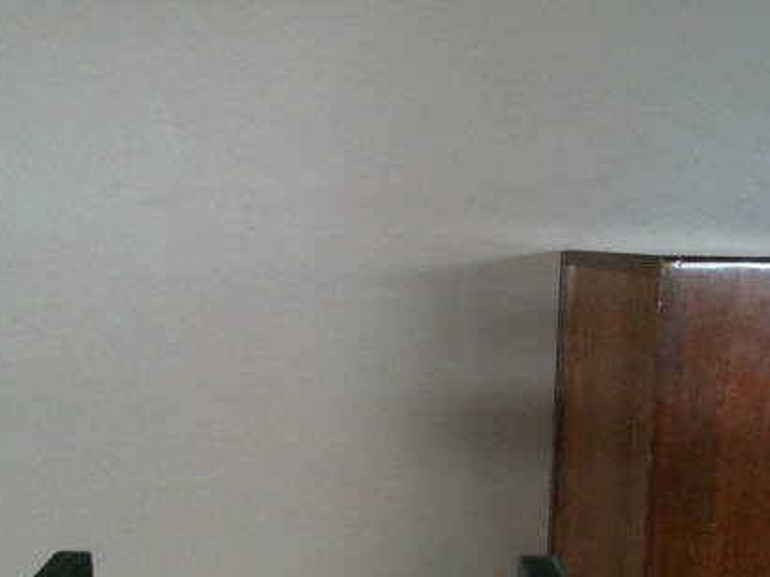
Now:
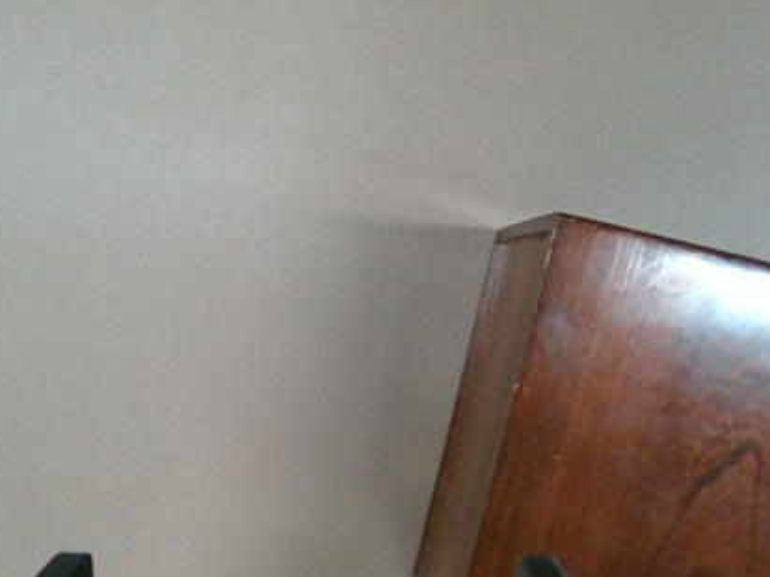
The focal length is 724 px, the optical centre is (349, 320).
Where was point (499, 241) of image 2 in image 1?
[568, 263]
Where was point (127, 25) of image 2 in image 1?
[115, 117]
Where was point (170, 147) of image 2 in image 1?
[190, 238]
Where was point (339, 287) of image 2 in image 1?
[403, 347]
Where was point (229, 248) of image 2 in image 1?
[277, 331]
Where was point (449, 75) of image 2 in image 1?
[473, 93]
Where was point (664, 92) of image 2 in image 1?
[714, 58]
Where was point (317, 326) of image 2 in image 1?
[388, 393]
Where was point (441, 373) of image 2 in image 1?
[531, 413]
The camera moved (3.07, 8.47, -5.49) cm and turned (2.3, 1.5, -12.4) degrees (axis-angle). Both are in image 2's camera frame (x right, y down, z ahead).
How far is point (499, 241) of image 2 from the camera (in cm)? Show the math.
Same point in image 1: (568, 263)
Lens distortion: small
With the camera's turn undone = (568, 263) rotated by (-2.3, -1.5, 12.4) degrees = (551, 338)
Disparity in y = 338 − 241 = 97 px
Pixels from centre = 338 − 320 = 18 px
Depth = (focal length × move down − pixels from centre × move ahead) / disparity = (724 × 8.47 − 18 × (-5.49)) / 97 = (6132.28 − (-98.82)) / 97 = 6231.1 / 97 = 64.2 cm
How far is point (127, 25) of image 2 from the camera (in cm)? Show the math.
Same point in image 1: (115, 117)
Lens distortion: small
With the camera's turn undone = (115, 117) rotated by (-2.3, -1.5, 12.4) degrees = (143, 99)
Disparity in y = 99 − 25 = 74 px
Pixels from centre = 99 − 320 = -221 px
Depth = (focal length × move down − pixels from centre × move ahead) / disparity = (724 × 8.47 − (-221) × (-5.49)) / 74 = (6132.28 − 1213.29) / 74 = 4918.99 / 74 = 66.5 cm
